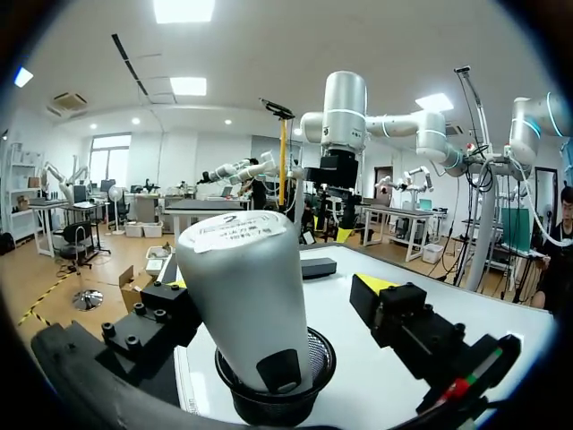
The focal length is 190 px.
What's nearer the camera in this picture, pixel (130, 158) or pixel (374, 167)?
Pixel (130, 158).

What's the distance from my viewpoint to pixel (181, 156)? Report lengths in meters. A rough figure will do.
4.3 meters.

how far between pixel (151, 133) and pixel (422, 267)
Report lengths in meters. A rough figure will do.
6.6 meters.

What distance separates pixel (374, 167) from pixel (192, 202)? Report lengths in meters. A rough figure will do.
5.6 meters.

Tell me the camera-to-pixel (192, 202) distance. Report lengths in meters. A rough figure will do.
1.9 meters.

